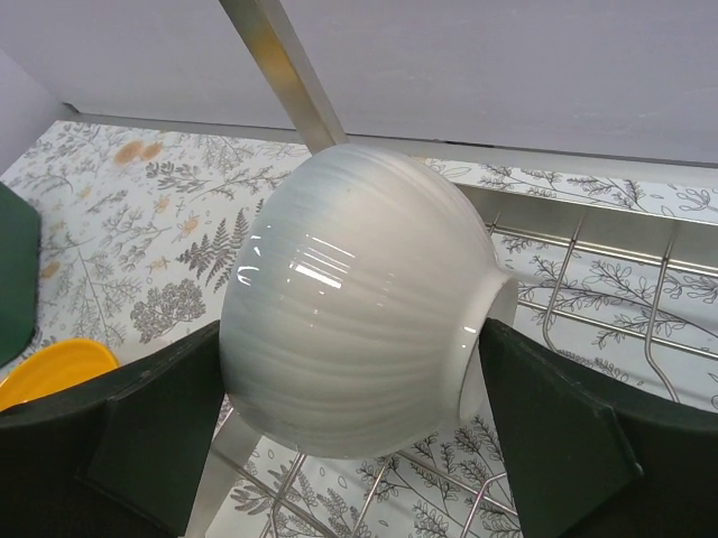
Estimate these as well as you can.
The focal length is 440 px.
How far do the fingertips need to slide left or right to match up with the yellow bowl at [68, 363] in millimeters? I need to move sideways to line up with the yellow bowl at [68, 363], and the move is 195 millimetres left.
How far should you strafe to line up with the white ribbed bowl at [367, 283] in millimeters? In the left-right direction, the white ribbed bowl at [367, 283] is displaced from the claw by 4 millimetres right.
How far forward until the jaws are level with the yellow bowl at [68, 363] in millimeters? For the fingertips to be even with the yellow bowl at [68, 363], the arm must advance 60 millimetres.
